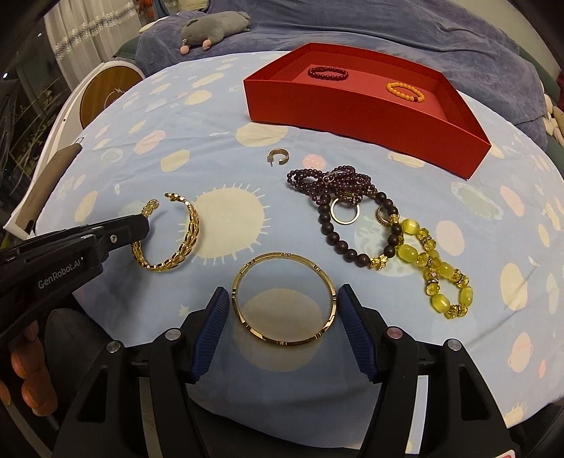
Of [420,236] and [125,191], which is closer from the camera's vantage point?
[420,236]

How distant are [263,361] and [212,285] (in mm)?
56

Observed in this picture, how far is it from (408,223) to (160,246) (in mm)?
180

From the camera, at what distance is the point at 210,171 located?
179 millimetres

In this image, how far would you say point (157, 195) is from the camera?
172 millimetres

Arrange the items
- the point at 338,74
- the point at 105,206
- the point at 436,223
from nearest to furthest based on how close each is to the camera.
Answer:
the point at 436,223, the point at 105,206, the point at 338,74

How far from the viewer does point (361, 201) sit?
152 millimetres

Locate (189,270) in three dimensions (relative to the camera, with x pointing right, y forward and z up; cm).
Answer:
(-6.2, 13.5, -2.3)

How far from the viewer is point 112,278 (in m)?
0.135

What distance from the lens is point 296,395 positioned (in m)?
0.095

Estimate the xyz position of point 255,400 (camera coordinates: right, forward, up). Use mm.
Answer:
(-16, 95, -90)

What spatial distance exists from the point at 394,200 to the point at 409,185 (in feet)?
0.082

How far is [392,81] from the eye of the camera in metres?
0.268

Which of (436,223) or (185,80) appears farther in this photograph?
(185,80)

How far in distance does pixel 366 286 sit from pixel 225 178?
135 mm

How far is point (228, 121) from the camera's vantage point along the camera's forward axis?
21.8 centimetres

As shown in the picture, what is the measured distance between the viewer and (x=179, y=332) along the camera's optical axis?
0.074 metres
